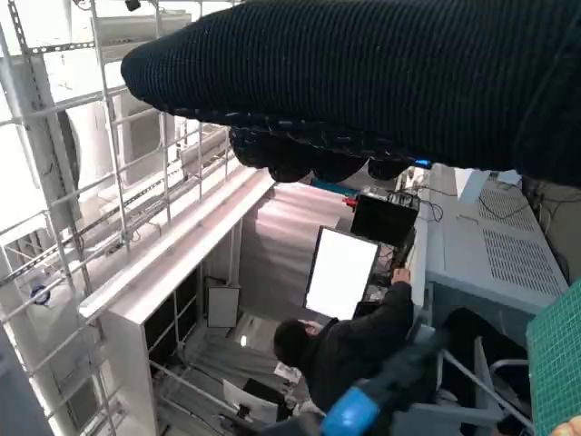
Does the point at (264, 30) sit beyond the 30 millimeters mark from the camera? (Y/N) Y
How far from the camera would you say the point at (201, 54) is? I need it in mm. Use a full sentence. Looking through the camera, the point at (201, 54) is about 71 millimeters away.
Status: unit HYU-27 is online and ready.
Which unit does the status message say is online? The status message says unit HYU-27 is online.
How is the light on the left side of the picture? Very bright and overexposed
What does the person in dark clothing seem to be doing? They seem to be working at a desk with screens.
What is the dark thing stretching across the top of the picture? It is a dark, ribbed object that looks like a gripper finger or a textured covering.
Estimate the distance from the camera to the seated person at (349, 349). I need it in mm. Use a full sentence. The range from the camera to the seated person at (349, 349) is 1204 millimeters.
